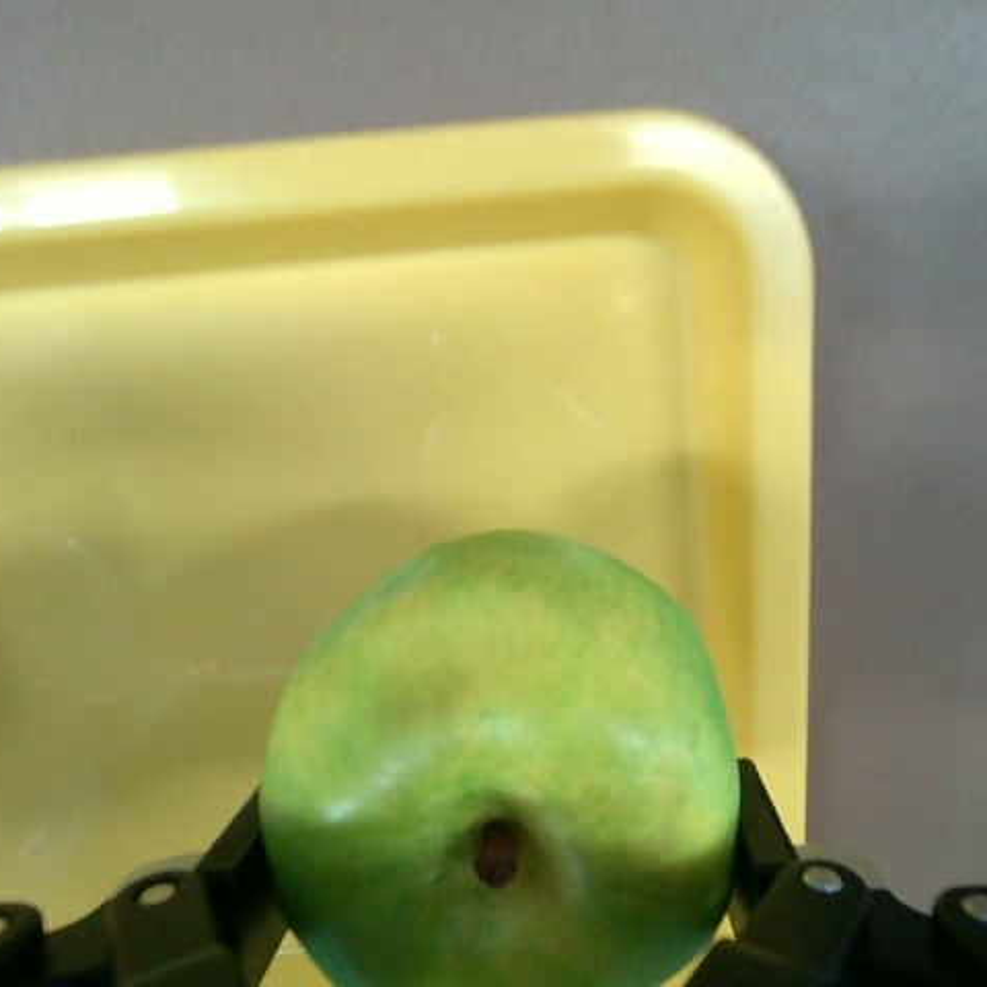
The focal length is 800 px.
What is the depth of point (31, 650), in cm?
22.4
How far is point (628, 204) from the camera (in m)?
0.176
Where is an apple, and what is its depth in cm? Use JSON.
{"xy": [500, 790], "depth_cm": 11.5}
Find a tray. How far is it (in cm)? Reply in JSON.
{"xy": [212, 381], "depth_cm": 20.2}
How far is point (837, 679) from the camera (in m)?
0.238
